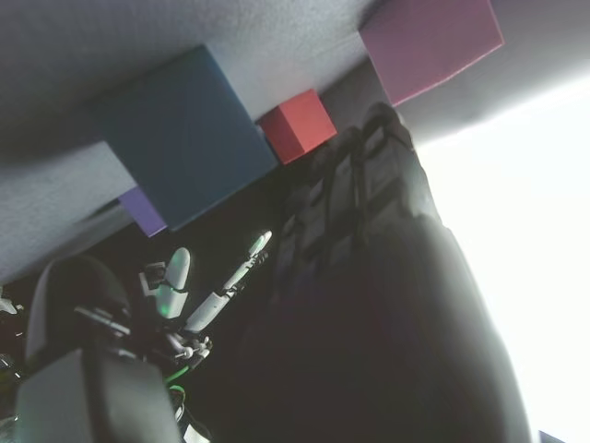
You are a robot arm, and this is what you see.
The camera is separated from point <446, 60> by 21cm.
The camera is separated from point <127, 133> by 11cm.
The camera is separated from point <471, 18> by 21cm.
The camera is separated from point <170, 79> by 11cm.
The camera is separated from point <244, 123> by 12cm.
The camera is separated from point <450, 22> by 20cm.
